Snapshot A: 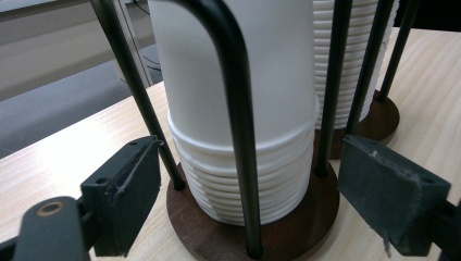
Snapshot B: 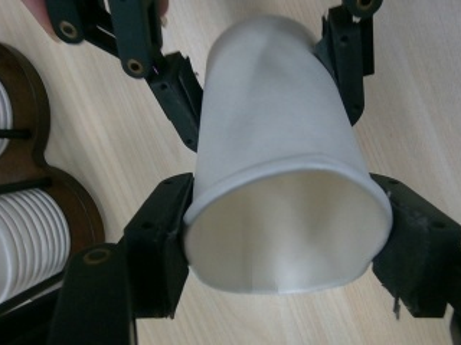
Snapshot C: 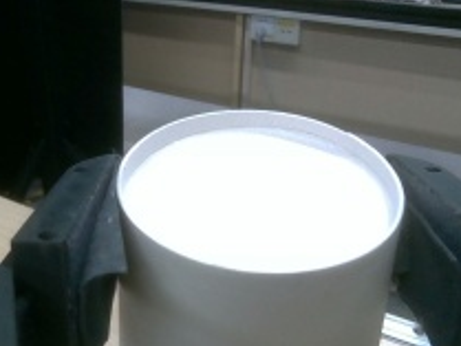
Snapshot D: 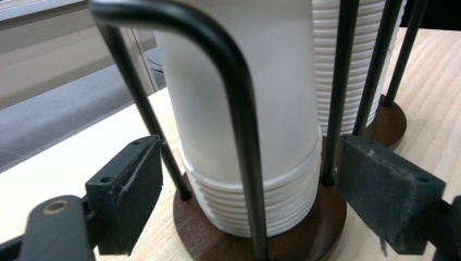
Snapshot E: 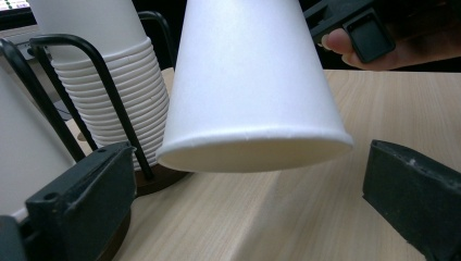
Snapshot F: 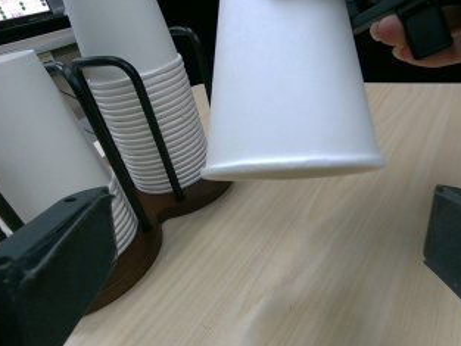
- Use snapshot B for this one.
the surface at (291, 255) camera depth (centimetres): 9.3
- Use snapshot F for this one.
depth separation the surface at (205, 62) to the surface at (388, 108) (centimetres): 8.7
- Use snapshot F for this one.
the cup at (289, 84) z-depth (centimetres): 11.1
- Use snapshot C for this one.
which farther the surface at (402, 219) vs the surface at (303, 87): surface at (303, 87)
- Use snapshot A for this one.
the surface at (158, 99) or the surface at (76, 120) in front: surface at (158, 99)
